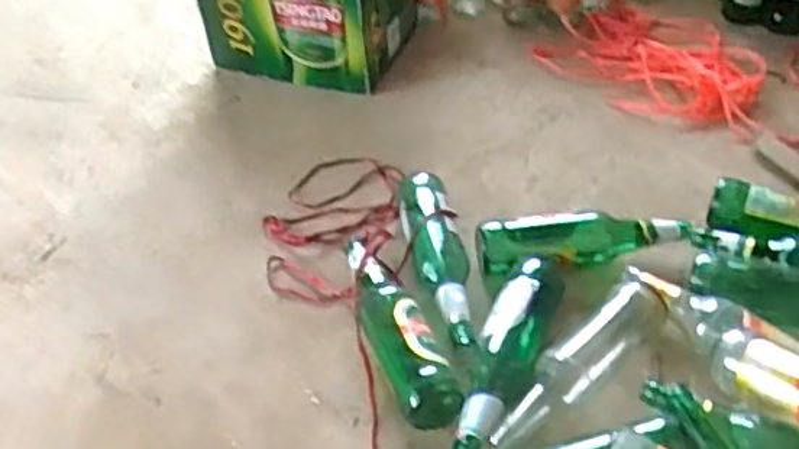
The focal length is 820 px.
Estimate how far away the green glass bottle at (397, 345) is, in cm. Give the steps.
Opposite edges: (351, 240), (446, 426)
True size: about 24.2 cm
Size in pixels = sqrt((446 - 351)^2 + (426 - 240)^2) = 209 px
Distance from the camera = focal length * true size / size in pixels = 820 * 24.2 / 209 = 94.9 cm
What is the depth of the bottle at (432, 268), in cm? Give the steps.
Opposite edges: (412, 172), (466, 346)
True size: about 22.6 cm
Size in pixels = sqrt((466 - 412)^2 + (346 - 172)^2) = 182 px
Distance from the camera = focal length * true size / size in pixels = 820 * 22.6 / 182 = 101.8 cm
